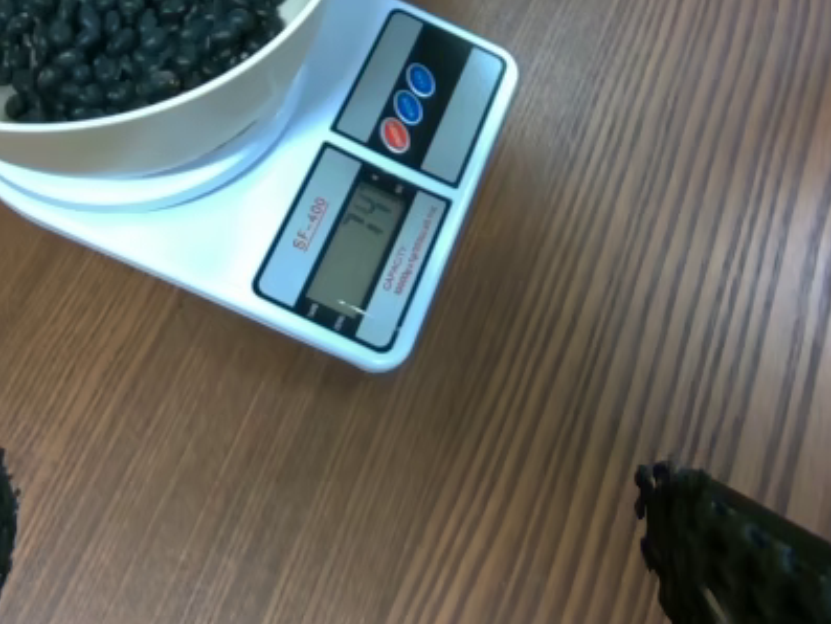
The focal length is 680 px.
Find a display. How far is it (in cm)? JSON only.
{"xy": [373, 214], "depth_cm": 26.2}
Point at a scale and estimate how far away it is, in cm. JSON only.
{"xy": [304, 225], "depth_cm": 25.7}
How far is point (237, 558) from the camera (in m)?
0.236
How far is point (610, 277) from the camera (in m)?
0.278
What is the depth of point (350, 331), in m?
0.247
